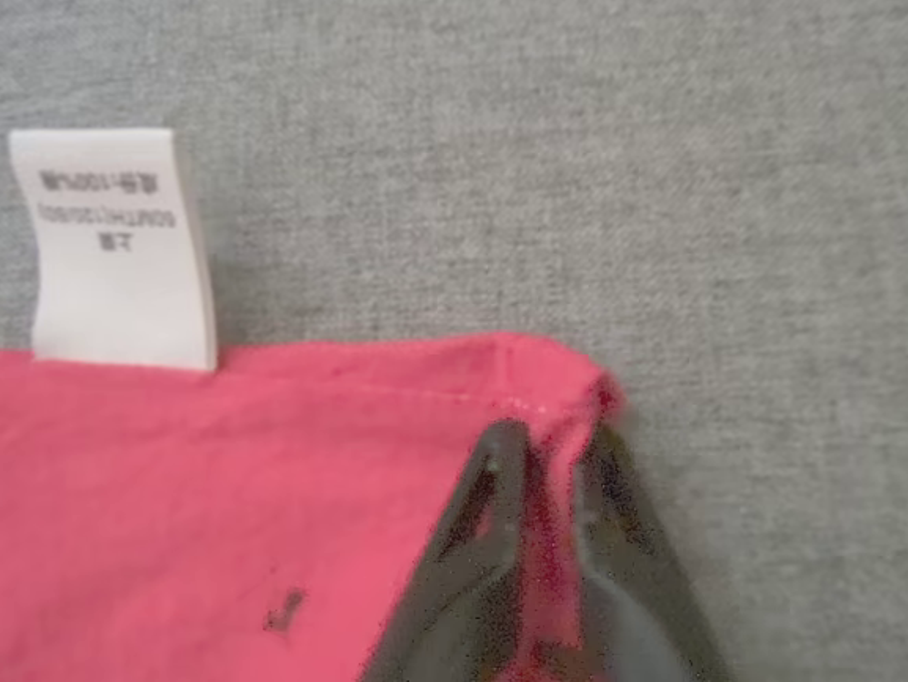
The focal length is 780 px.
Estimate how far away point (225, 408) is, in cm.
10.9
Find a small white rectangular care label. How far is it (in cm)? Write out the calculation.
Position in the image: (121, 311)
Opposite edges: (100, 129), (126, 362)
Size in pixels = sqrt((126 - 100)**2 + (362 - 129)**2) = 234 px
Actual size ~ 3.3 cm
Distance = focal length * actual size / size in pixels = 780 * 3.3 / 234 = 11.0 cm
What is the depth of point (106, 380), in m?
0.112
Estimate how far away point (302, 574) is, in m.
0.102
